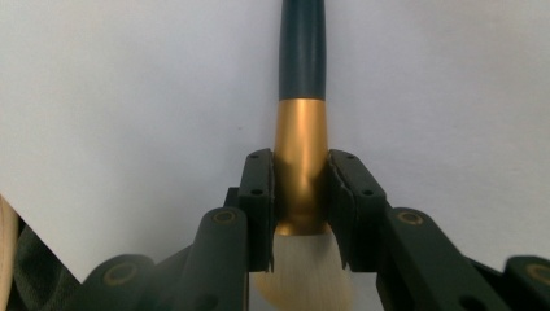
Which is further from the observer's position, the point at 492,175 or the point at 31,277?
the point at 31,277

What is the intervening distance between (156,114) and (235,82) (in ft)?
0.12

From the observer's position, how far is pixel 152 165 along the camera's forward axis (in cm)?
12.4

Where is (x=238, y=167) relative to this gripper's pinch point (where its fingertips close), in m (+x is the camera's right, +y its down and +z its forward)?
(-0.024, -0.001, 0.009)

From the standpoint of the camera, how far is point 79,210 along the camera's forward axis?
0.422 feet

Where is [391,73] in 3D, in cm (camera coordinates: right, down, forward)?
(4.7, -3.3, 11.2)

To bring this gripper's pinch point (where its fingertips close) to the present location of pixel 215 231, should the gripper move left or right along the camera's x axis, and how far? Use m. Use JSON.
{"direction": "left", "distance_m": 0.022}

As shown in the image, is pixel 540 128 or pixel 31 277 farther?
pixel 31 277

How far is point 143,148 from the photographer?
0.12 metres

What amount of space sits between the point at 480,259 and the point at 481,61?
81 millimetres

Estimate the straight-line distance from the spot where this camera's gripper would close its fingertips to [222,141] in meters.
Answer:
0.03

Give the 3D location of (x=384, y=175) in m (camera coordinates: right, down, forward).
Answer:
(0.046, 0.009, 0.117)

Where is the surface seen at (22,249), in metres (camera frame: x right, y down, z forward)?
(-0.149, 0.056, 0.166)

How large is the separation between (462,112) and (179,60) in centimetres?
11.7

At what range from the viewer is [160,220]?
0.13m

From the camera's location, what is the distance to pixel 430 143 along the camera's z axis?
0.374ft

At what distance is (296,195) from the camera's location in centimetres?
8.5

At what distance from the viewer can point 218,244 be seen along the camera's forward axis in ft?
0.19

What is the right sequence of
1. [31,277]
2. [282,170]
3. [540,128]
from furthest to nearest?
1. [31,277]
2. [540,128]
3. [282,170]

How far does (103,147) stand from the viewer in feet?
0.41

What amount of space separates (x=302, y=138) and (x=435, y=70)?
6.8 cm

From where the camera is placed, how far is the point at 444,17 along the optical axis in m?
0.11

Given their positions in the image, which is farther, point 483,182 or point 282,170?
point 483,182

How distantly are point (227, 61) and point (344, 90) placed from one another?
1.95 inches

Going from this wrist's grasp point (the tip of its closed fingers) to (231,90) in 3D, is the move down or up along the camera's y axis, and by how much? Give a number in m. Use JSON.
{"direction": "up", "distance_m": 0.034}

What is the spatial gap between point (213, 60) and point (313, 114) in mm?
56

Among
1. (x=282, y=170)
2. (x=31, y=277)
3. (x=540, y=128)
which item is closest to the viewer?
(x=282, y=170)
